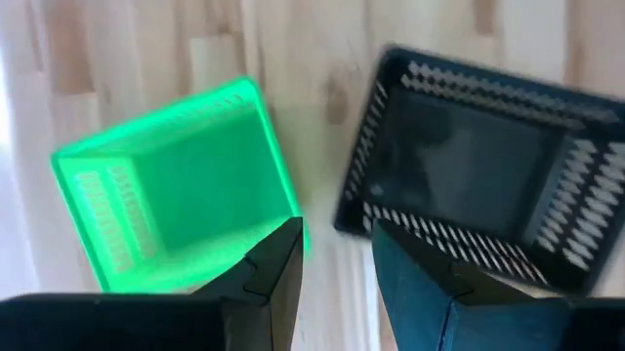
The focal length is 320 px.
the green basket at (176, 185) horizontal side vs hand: left
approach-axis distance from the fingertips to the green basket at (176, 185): 14 centimetres
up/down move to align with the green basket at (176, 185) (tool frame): 4 centimetres down
